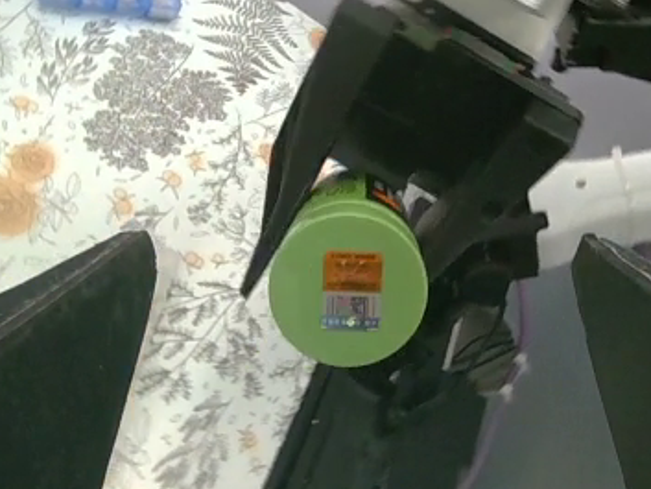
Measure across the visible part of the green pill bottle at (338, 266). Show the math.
Real size ≈ 4.8 cm
Edge pixels: (287, 237), (422, 313)
Apparent size = √((422 - 287)² + (313 - 237)²) = 155 px
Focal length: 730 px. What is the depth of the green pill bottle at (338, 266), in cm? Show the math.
Distance from the camera = focal length · real size / apparent size = 730 · 4.8 / 155 = 22.6 cm
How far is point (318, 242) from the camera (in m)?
0.220
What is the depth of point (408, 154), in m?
0.306
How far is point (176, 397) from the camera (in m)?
0.451
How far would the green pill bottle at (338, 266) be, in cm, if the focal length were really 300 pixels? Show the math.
Distance from the camera = focal length · real size / apparent size = 300 · 4.8 / 155 = 9.3 cm
